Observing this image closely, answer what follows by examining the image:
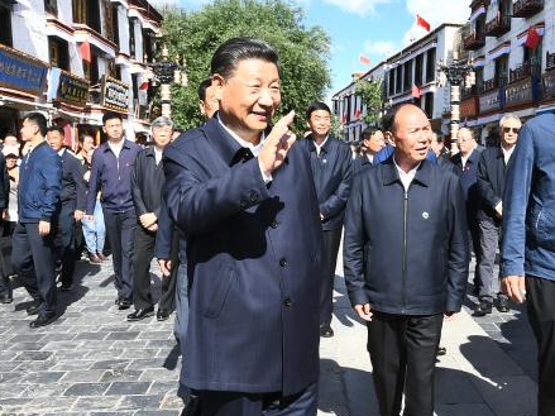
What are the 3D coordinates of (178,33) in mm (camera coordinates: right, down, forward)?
(-4987, -8773, 33910)

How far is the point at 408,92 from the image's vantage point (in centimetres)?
5402

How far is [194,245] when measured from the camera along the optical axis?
2.51 m

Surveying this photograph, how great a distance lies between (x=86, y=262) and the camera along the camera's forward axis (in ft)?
40.2

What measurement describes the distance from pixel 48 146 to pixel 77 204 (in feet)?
6.95

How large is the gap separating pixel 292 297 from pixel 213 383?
0.43m

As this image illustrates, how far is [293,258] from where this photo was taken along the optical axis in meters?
2.46

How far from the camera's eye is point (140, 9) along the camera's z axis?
4144 centimetres

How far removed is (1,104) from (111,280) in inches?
517

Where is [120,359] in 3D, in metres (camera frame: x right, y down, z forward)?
(-1.42, 1.38, 5.98)

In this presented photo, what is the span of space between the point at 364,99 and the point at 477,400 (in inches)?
2567

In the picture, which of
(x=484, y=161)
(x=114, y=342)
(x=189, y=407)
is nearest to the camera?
(x=189, y=407)

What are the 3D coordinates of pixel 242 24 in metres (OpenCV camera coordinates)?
(-1.70, -8.73, 32.16)

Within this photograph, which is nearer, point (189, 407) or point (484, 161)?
point (189, 407)

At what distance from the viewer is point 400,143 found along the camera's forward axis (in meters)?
3.70

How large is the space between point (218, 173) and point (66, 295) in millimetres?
7248

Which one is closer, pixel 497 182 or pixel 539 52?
pixel 497 182

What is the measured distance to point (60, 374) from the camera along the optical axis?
552cm

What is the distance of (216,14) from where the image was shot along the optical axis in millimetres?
32894

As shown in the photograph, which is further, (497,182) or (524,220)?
(497,182)

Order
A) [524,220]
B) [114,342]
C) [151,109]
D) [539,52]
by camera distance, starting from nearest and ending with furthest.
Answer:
1. [524,220]
2. [114,342]
3. [539,52]
4. [151,109]

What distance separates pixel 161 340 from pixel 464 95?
3796 cm

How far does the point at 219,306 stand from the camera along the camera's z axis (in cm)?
241
